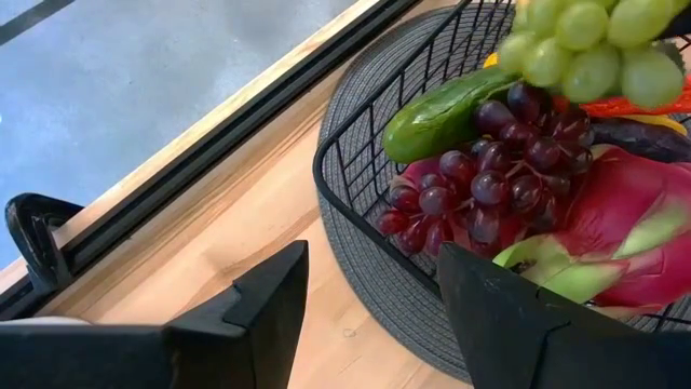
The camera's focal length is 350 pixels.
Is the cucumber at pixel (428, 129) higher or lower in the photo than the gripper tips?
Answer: The cucumber at pixel (428, 129) is higher in the photo.
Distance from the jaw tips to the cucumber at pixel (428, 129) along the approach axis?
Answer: 4.6 in ahead.
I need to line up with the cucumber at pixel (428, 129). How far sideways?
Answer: It's 1.5 in to the right.
